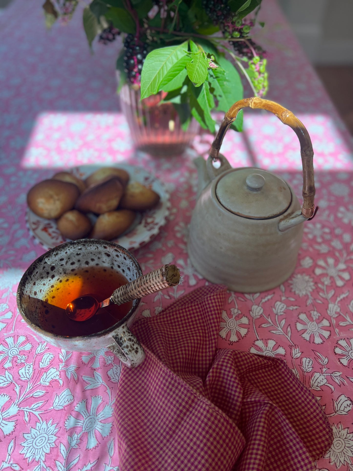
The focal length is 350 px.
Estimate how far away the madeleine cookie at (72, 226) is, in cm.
59.2
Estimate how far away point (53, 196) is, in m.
0.61
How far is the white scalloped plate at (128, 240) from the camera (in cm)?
61.5
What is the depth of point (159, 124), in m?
0.76
